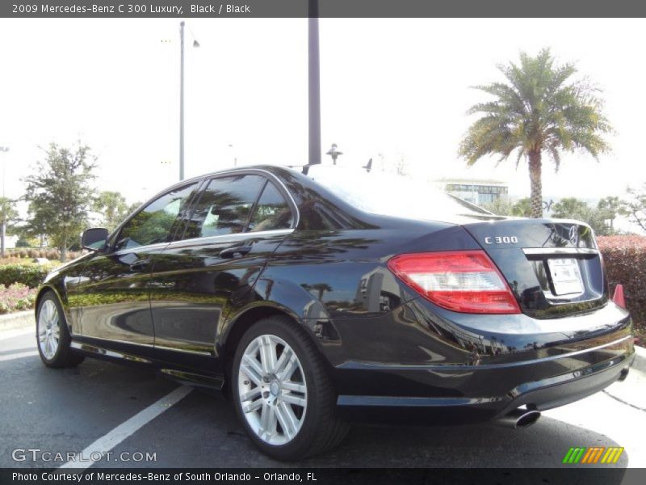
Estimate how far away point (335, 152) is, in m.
9.148
